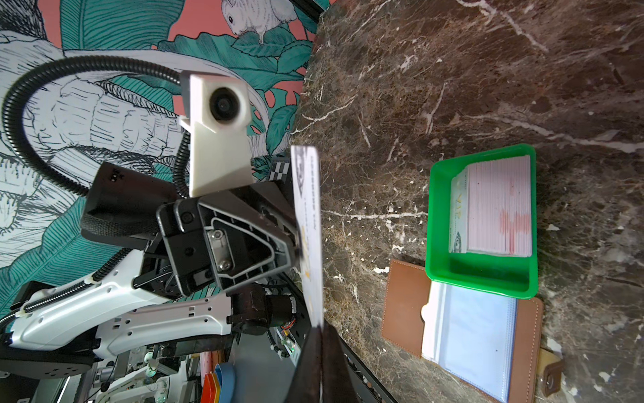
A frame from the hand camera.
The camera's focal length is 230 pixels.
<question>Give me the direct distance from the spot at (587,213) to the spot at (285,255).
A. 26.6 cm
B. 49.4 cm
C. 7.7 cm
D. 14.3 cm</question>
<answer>A. 26.6 cm</answer>
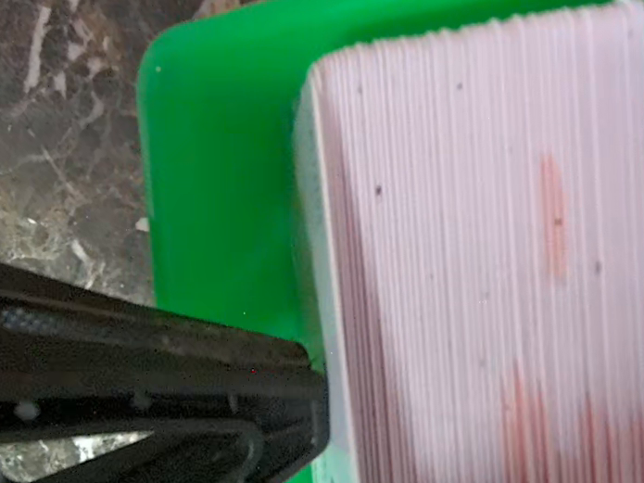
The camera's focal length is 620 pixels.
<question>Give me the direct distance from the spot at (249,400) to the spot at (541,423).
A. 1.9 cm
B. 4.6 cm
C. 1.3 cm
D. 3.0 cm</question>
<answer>B. 4.6 cm</answer>
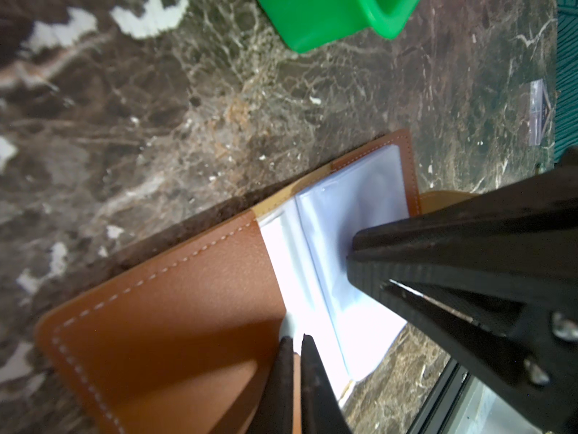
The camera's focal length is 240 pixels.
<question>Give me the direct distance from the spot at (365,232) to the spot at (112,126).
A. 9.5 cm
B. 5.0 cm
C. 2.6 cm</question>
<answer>A. 9.5 cm</answer>
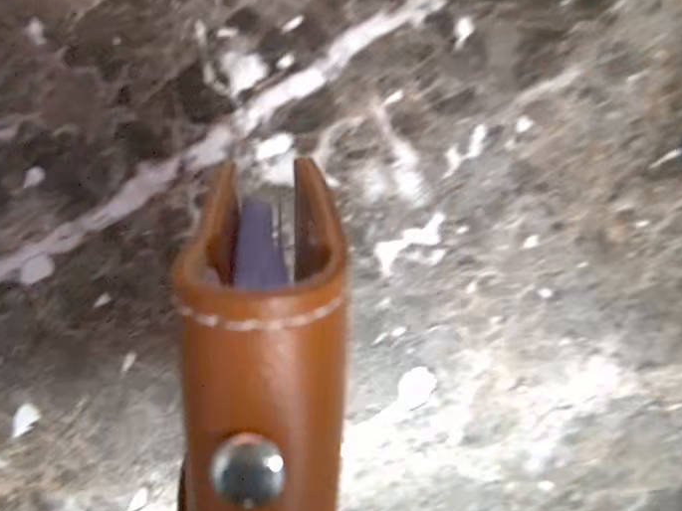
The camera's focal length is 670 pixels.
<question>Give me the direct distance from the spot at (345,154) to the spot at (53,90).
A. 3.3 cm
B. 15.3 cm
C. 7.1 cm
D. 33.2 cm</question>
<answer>C. 7.1 cm</answer>
